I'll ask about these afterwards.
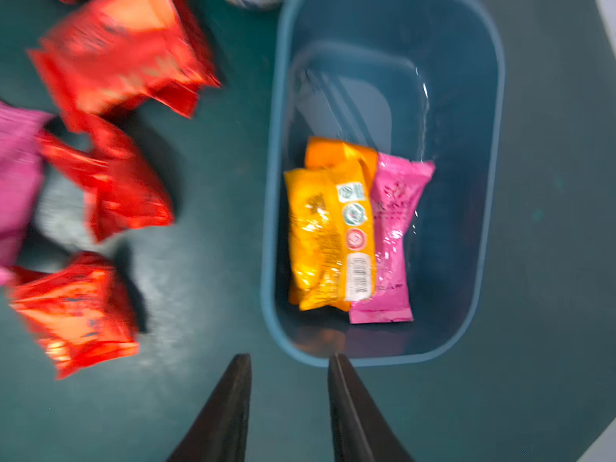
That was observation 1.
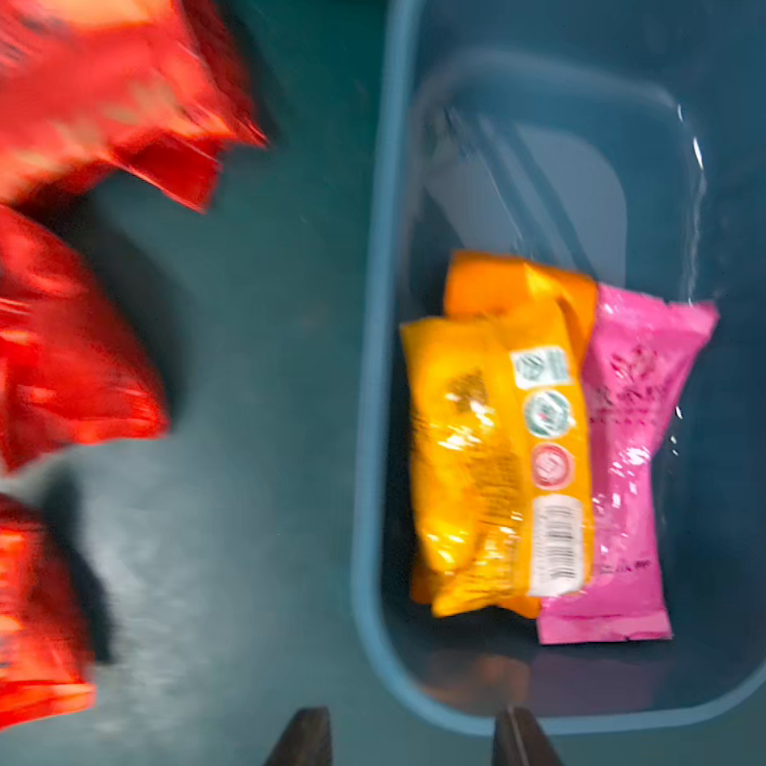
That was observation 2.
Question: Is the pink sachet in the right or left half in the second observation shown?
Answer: Right

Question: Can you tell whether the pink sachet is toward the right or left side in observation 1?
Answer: Right

